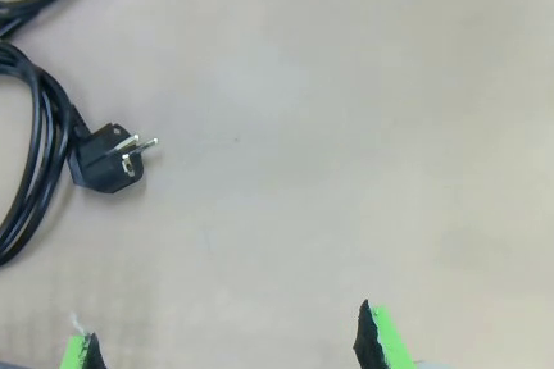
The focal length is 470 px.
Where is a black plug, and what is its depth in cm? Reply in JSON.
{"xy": [104, 159], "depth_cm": 25.3}
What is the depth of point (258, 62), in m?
0.276
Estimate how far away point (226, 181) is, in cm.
27.9
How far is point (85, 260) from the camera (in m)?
0.284
